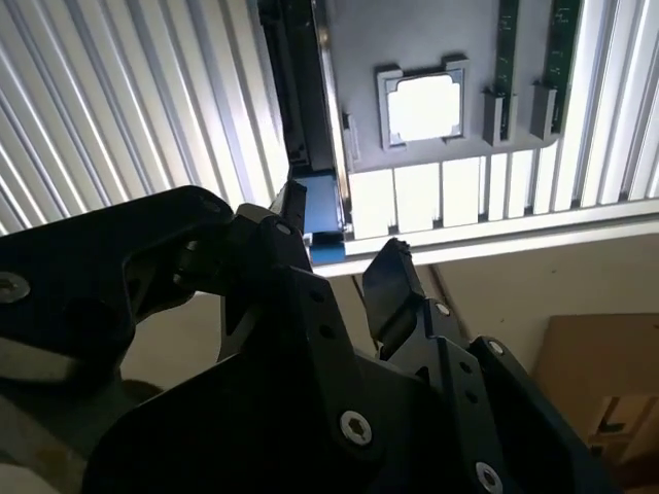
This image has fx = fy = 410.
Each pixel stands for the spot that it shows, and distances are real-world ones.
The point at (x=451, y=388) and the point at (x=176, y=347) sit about 151 centimetres from each other.
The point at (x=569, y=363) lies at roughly 138 centimetres from the camera.
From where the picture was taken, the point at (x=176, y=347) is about 144 centimetres away.
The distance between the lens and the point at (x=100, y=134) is 32 centimetres.
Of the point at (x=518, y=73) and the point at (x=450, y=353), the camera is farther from the point at (x=518, y=73).
